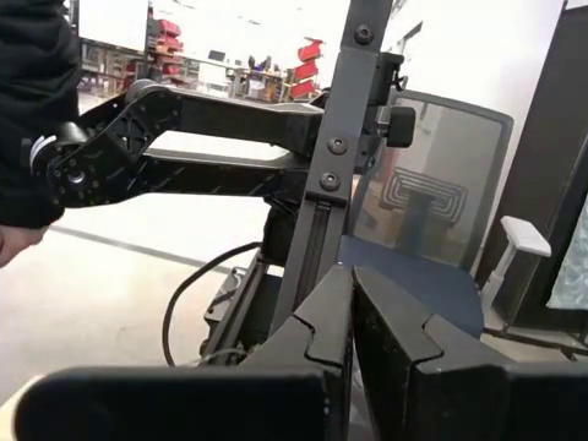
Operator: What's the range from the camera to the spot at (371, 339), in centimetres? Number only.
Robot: 8.6
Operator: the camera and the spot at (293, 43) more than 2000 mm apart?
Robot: Yes
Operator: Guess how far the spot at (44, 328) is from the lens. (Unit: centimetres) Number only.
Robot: 165.7
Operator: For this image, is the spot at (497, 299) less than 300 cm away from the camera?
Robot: Yes
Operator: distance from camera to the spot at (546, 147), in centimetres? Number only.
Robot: 199.5
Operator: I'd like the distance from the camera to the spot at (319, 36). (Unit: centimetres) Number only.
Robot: 391.9
